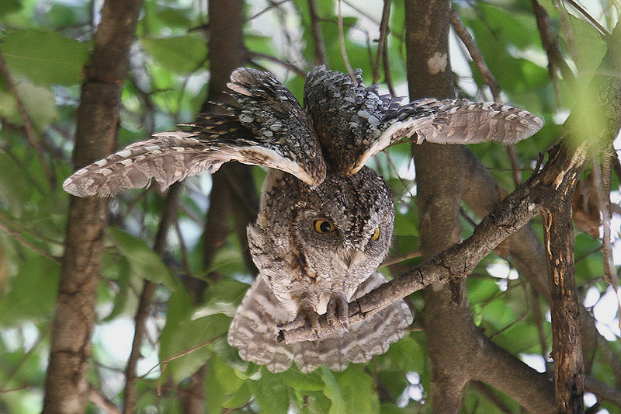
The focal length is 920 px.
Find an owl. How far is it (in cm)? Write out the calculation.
Pixel: (307, 199)
Edge pixels: (78, 195), (536, 117)
Span in the image = √((536 - 78)² + (195 - 117)²) = 465 px
True span ≈ 42.0 cm
Distance = focal length × true span / span in the image = 920 × 42.0 / 465 = 83.1 cm
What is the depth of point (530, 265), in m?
1.080
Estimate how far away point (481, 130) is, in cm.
83.7
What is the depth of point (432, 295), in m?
1.022
